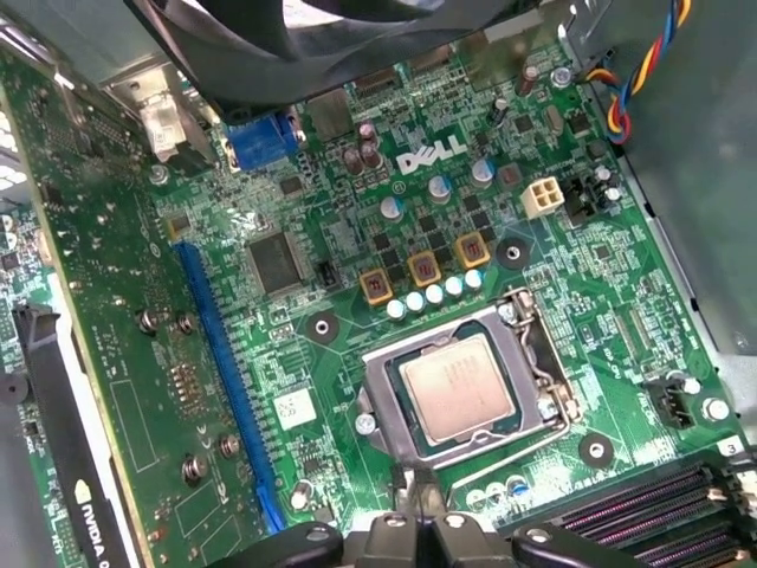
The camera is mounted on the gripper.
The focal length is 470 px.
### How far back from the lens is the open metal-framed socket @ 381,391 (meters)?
0.164 m

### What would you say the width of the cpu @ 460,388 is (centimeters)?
3.1 cm

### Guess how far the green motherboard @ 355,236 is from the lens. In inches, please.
6.9 in

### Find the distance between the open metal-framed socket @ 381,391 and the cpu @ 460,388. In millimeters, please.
28 mm

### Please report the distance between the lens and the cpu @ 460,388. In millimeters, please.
162 mm

